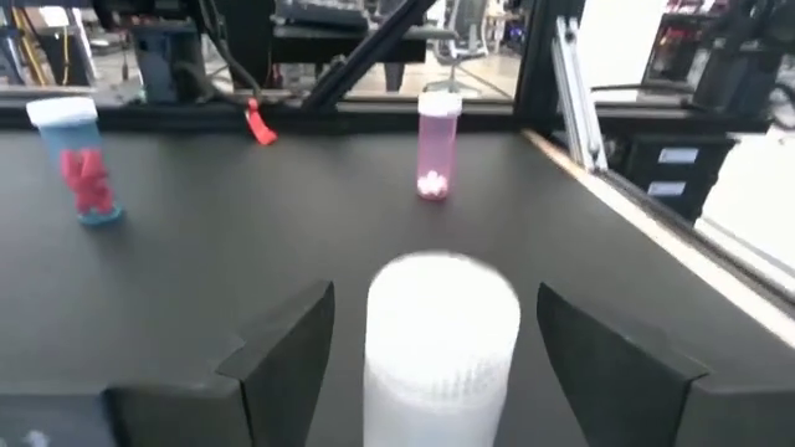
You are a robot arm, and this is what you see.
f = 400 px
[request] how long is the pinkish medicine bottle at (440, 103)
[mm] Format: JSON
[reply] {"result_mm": 67}
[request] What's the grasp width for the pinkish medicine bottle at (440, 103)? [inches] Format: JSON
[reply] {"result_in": 0.9}
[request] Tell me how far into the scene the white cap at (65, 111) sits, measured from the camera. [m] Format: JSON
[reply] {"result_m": 0.197}
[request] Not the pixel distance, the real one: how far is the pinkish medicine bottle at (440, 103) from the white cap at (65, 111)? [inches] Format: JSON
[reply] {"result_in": 7.7}
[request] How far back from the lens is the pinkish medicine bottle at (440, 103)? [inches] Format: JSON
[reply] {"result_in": 9.6}
